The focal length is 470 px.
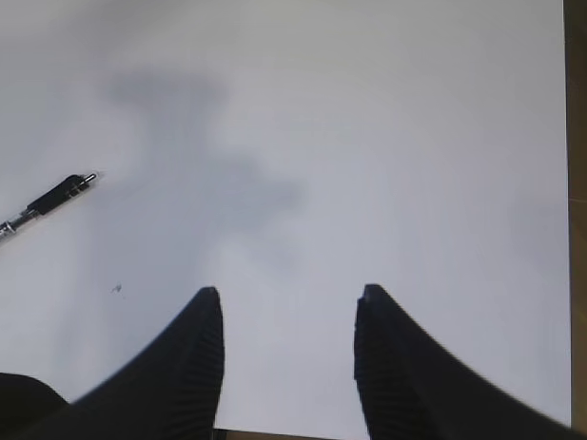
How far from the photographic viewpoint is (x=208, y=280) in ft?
1.287

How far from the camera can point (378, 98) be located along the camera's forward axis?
0.435 meters

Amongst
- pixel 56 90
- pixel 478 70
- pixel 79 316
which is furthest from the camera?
pixel 478 70

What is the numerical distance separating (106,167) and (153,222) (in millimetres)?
63

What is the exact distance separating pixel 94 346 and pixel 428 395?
1.176 ft

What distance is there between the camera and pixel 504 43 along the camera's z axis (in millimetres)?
457

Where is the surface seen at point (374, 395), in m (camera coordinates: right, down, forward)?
(0.017, 0.038, 0.102)

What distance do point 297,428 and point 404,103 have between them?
0.982ft

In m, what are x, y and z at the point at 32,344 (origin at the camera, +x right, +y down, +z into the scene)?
(-0.204, 0.097, 0.372)

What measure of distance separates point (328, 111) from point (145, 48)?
176 mm

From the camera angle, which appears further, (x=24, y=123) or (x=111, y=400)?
(x=24, y=123)

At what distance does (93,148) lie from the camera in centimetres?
40.0

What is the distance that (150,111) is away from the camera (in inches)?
16.15

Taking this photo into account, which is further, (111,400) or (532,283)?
(532,283)

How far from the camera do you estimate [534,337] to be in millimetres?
414

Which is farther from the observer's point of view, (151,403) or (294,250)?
(294,250)

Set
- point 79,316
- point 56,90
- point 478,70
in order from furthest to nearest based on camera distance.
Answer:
point 478,70
point 56,90
point 79,316

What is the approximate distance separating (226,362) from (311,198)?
0.154 metres

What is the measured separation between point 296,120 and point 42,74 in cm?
22.5

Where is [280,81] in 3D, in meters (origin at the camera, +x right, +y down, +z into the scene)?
(-0.012, -0.128, 0.427)

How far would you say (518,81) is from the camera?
45.2 centimetres

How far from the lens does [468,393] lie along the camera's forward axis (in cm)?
7.4

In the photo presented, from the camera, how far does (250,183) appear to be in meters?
0.409
